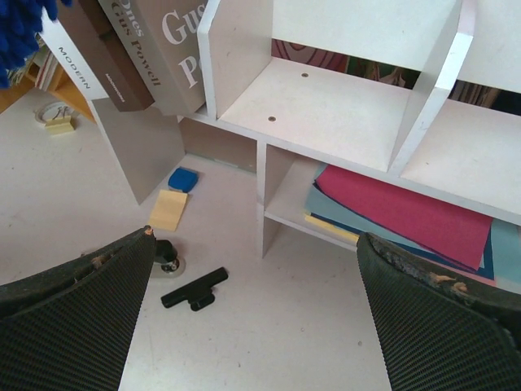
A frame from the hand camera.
[request] How broad is the yellow sticky note seen at x=171, y=203? (in cm)
[reply] Roughly 5.0 centimetres
